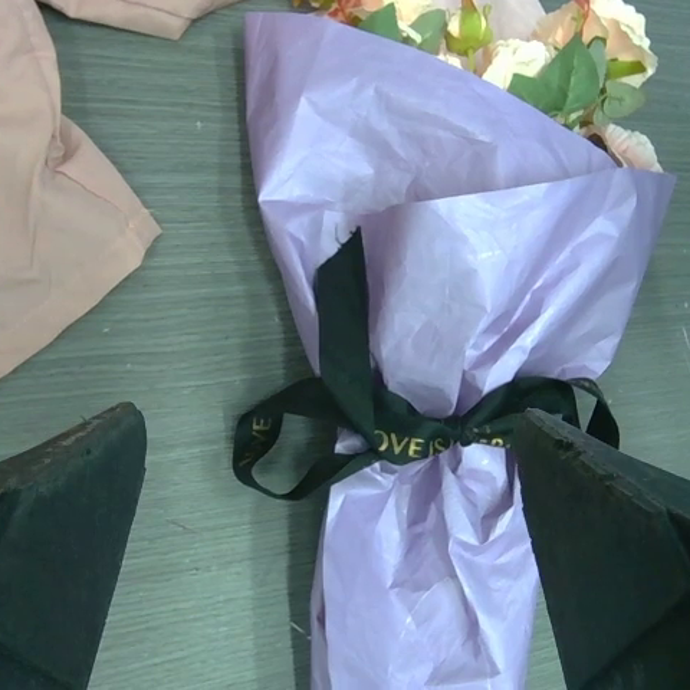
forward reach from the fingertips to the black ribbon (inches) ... 3
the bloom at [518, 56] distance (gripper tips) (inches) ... 12
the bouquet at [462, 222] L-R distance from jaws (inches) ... 2 to the right
